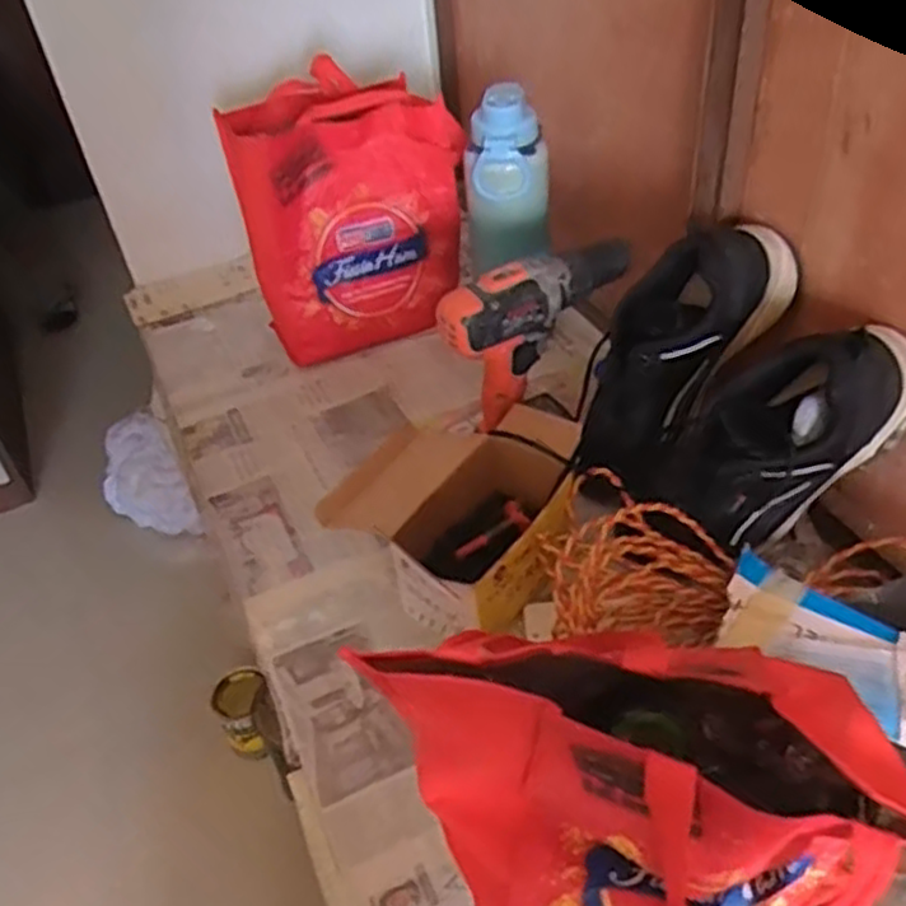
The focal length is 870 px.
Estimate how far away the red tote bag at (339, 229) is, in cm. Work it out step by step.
Opposite edges: (319, 54), (396, 340)
Physical size ≈ 34.4 cm
Size in the image = √((396 - 319)² + (340 - 54)²) = 296 px
Distance = focal length × physical size / size in the image = 870 × 34.4 / 296 = 101.1 cm
